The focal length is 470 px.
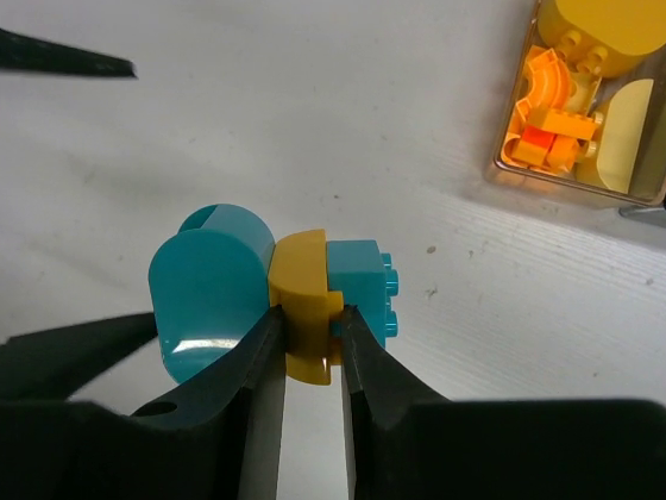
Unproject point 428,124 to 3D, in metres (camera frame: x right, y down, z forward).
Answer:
(0.061, -0.080, 0.301)

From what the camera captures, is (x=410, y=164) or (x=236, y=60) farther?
(x=236, y=60)

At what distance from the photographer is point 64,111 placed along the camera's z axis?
0.347m

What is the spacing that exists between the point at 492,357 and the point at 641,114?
15.9cm

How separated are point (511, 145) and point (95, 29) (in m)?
0.304

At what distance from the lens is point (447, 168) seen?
11.74 inches

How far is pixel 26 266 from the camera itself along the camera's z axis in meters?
0.351

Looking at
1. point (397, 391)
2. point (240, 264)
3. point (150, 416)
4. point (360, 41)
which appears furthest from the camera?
point (360, 41)

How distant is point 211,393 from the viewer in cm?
8.1

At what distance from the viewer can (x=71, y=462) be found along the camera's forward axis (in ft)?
0.103

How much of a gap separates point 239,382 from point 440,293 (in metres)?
0.229

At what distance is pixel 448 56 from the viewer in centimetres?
29.9

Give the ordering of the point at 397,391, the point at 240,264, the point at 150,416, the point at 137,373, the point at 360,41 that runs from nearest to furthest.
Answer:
the point at 150,416, the point at 397,391, the point at 240,264, the point at 360,41, the point at 137,373

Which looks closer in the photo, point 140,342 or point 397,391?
point 397,391

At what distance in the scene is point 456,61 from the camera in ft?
0.978

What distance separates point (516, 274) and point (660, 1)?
0.519ft

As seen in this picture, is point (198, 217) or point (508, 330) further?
point (508, 330)

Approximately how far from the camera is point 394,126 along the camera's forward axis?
0.304m

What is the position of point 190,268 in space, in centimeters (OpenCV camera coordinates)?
(-4.5, 0.6, 14.9)

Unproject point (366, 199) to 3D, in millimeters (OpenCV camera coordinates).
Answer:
(22, -33, 307)

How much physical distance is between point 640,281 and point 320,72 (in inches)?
9.38

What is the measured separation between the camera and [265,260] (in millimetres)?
154

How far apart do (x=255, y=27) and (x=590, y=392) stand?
12.58 inches
